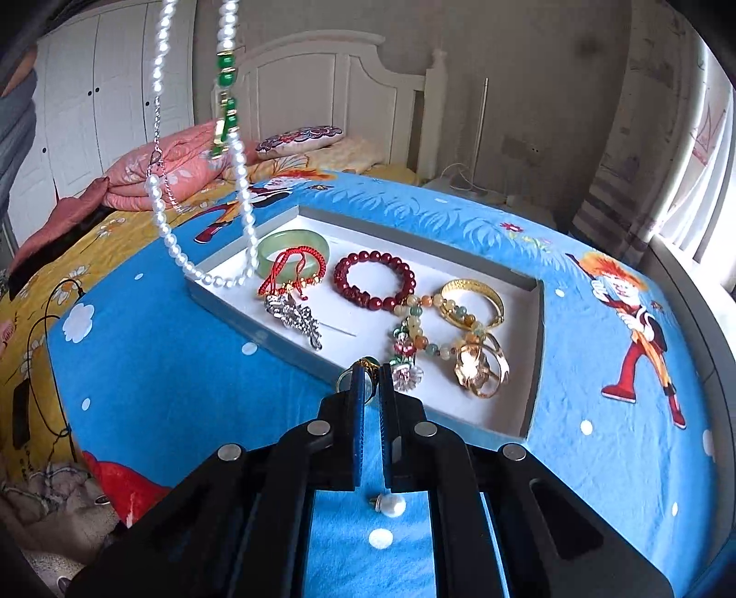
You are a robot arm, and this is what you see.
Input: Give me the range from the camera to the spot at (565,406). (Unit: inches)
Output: 6.7 in
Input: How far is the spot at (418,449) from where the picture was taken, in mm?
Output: 75 mm
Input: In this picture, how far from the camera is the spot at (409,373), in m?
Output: 0.177 m
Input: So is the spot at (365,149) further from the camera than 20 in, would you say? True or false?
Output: true
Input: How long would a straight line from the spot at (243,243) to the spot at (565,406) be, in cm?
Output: 33.1 cm
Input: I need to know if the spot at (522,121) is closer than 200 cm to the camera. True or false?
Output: true
